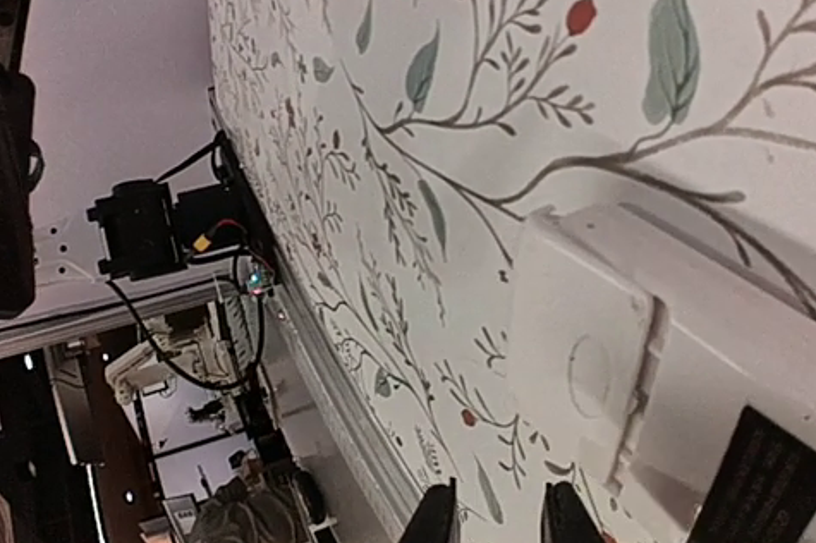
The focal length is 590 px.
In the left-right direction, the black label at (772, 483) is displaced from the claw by 3.9 cm right.
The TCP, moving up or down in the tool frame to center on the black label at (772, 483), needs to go 2.1 cm up.
